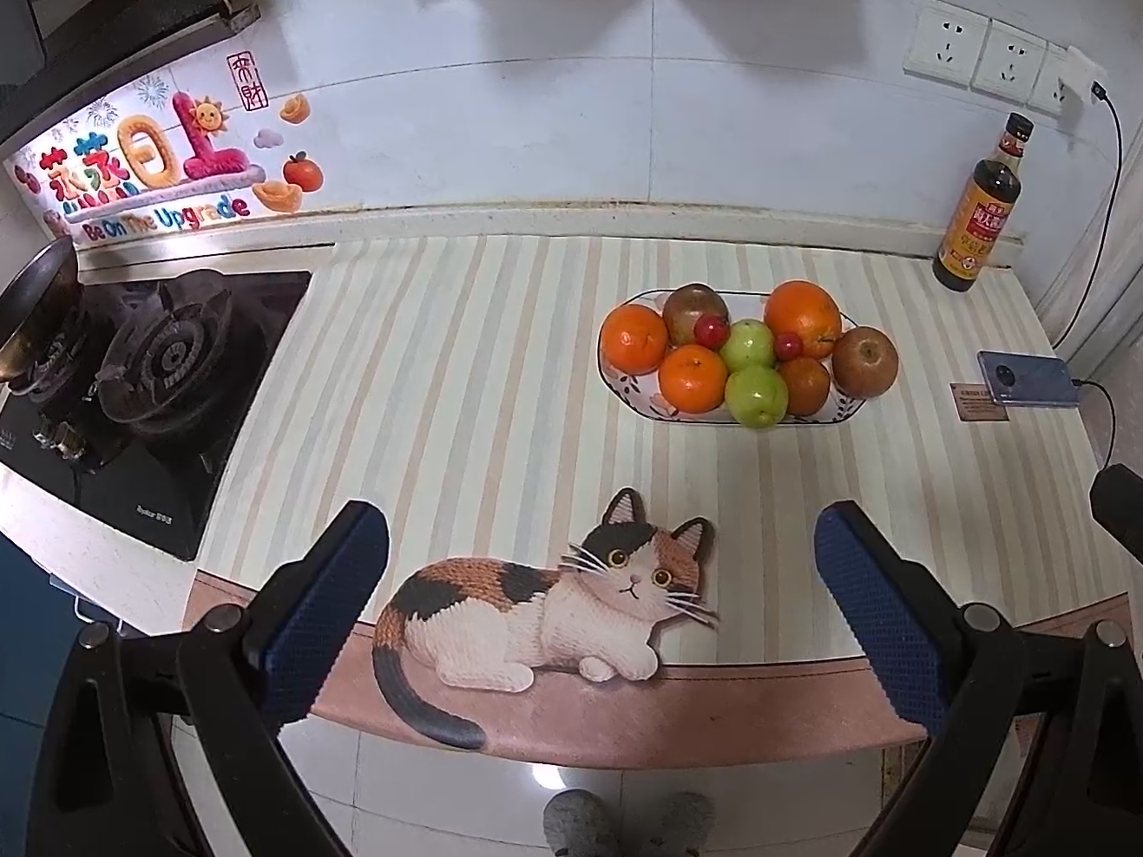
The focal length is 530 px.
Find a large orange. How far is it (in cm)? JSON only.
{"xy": [635, 330], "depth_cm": 47.3}
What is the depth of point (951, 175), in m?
0.524
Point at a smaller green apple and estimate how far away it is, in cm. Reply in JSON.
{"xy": [751, 337], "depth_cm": 46.1}
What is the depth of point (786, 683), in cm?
33.5
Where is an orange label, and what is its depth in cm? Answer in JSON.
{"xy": [977, 220], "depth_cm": 49.6}
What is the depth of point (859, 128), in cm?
50.0
